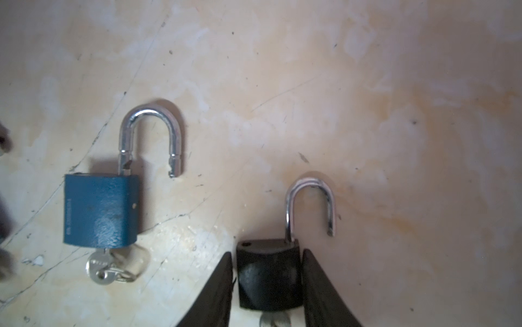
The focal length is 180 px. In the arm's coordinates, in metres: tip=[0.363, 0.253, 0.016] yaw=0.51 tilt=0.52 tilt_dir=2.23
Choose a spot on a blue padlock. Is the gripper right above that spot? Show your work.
Blue padlock: at (100, 209)
Going straight down, the gripper lands at: (263, 259)
Error right in the picture ≈ -0.082 m
Error up in the picture ≈ 0.028 m
Picture right, in the arm's axes = (cos(yaw), sin(yaw)) = (cos(0.51), sin(0.51)) = (0.873, 0.488)
Picture up, in the arm's axes = (-sin(yaw), cos(yaw)) = (-0.488, 0.873)
Move = error right · picture right + error up · picture up = -0.082 · (0.873, 0.488) + 0.028 · (-0.488, 0.873) = (-0.085, -0.016) m
Target = tip + move = (0.363, 0.253) + (-0.085, -0.016) = (0.278, 0.237) m
Length of the move = √((-0.085)² + (-0.016)²) = 0.086 m
Lined up (within 0.02 m)? 0.086 ≥ 0.02, so no
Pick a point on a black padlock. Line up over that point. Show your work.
Black padlock: at (268, 272)
Going straight down, the gripper lands at: (263, 259)
Error right in the picture ≈ 0.004 m
Error up in the picture ≈ 0.003 m
Picture right, in the arm's axes = (cos(yaw), sin(yaw)) = (cos(0.51), sin(0.51)) = (0.873, 0.488)
Picture up, in the arm's axes = (-sin(yaw), cos(yaw)) = (-0.488, 0.873)
Move = error right · picture right + error up · picture up = 0.004 · (0.873, 0.488) + 0.003 · (-0.488, 0.873) = (0.002, 0.005) m
Target = tip + move = (0.363, 0.253) + (0.002, 0.005) = (0.365, 0.258) m
Length of the move = √(0.002² + 0.005²) = 0.005 m
Lined up before the move (within 0.02 m)? 0.005 < 0.02, so yes
